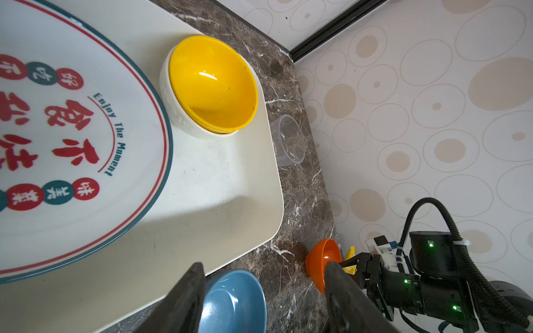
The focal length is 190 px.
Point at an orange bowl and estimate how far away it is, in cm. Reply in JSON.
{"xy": [315, 257], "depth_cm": 41.0}
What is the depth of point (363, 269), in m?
0.34
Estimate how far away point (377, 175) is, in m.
0.59
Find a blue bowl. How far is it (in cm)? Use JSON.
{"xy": [234, 311], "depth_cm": 26.2}
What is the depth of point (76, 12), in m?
0.17
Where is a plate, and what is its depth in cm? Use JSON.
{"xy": [86, 134], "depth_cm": 17.1}
